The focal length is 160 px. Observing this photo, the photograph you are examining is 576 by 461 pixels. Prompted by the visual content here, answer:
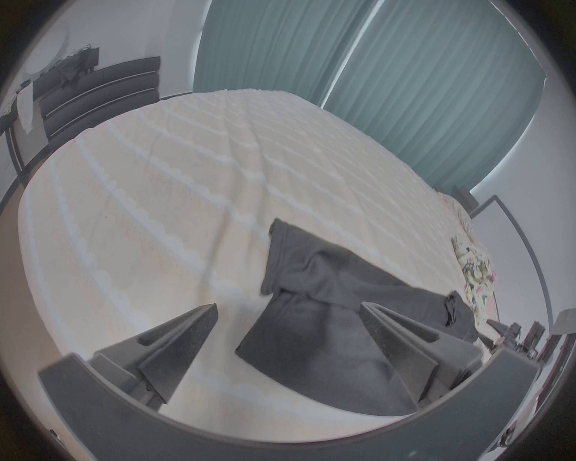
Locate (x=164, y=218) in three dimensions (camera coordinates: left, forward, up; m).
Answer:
(0.139, 0.148, 0.013)

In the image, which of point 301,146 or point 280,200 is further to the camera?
point 301,146

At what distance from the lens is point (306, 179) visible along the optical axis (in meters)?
0.287

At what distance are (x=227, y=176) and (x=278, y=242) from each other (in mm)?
129

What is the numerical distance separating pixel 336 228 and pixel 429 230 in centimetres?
44.4

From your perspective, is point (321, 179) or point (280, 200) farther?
point (321, 179)

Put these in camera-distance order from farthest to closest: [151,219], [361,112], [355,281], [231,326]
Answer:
[361,112], [355,281], [151,219], [231,326]

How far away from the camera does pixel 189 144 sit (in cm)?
23.5

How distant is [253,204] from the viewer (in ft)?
0.670

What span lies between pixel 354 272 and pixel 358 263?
1.6 cm

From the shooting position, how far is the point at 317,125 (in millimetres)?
565

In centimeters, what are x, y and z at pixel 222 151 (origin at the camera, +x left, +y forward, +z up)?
(11.6, 24.9, 14.2)

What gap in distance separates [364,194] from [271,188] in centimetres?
24.0

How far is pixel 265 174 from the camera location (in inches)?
9.82

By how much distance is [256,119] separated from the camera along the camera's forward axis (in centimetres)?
38.5

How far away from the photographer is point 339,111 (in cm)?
119.1

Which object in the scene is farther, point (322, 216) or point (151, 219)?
point (322, 216)

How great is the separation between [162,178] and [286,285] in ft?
0.707

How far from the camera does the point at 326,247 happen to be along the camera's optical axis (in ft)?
0.610

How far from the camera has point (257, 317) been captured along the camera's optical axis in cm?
13.3

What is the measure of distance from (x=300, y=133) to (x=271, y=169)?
0.851 feet

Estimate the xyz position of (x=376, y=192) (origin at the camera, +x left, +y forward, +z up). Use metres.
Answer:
(-0.240, 0.382, 0.103)

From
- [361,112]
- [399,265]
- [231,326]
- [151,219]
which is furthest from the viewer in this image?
[361,112]
